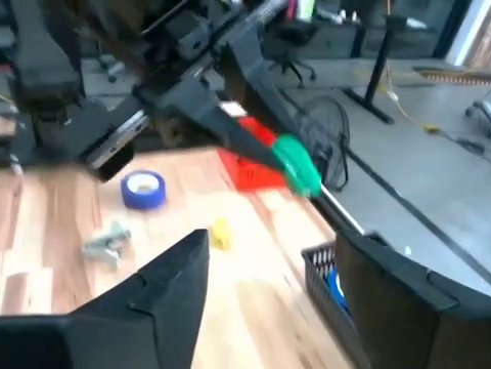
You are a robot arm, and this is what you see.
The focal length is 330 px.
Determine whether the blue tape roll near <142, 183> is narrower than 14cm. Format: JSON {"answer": true}
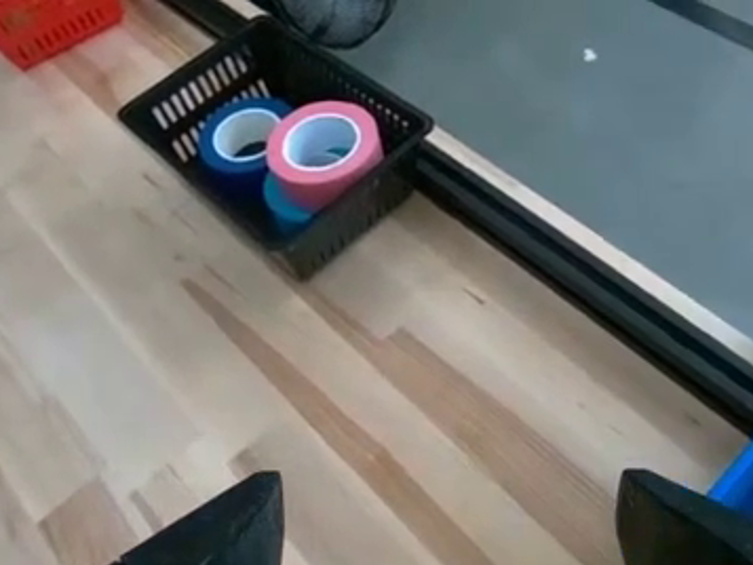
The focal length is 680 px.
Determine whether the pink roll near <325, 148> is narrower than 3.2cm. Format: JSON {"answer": false}
